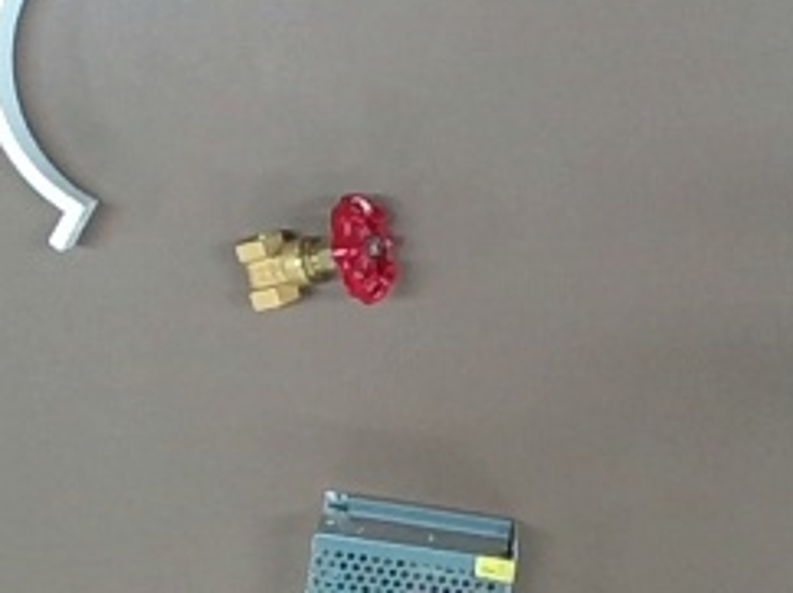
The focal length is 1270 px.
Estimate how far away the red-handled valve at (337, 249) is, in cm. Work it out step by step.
True size ≈ 7.6 cm
Endpoints: (237, 257), (394, 246)
Size in the image = sqrt((394 - 237)^2 + (257 - 246)^2) = 157 px
Depth = focal length * true size / size in the image = 1270 * 7.6 / 157 = 61.5 cm
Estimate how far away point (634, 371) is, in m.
0.635
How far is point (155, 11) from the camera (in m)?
0.616
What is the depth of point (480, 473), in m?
0.645
